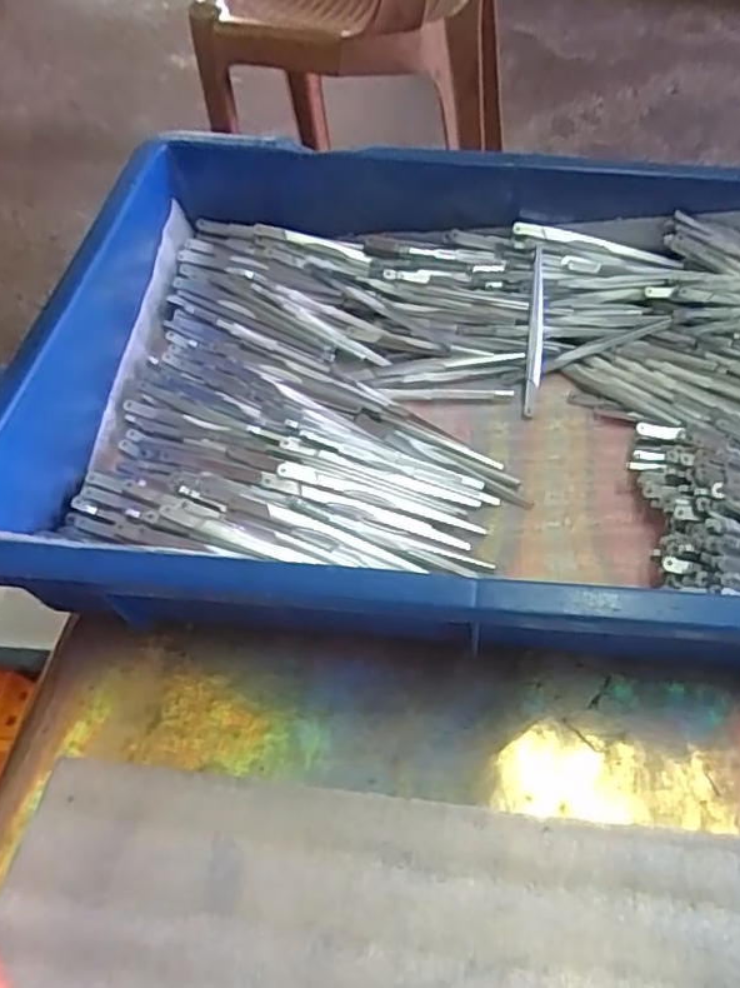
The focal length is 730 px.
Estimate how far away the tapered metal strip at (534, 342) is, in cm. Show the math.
Endpoints: (542, 248), (528, 419)
Actual size ≈ 9.7 cm
Size in the image = √((542 − 528)² + (419 − 248)²) = 172 px
Distance from the camera = focal length × actual size / size in the image = 730 × 9.7 / 172 = 41.2 cm
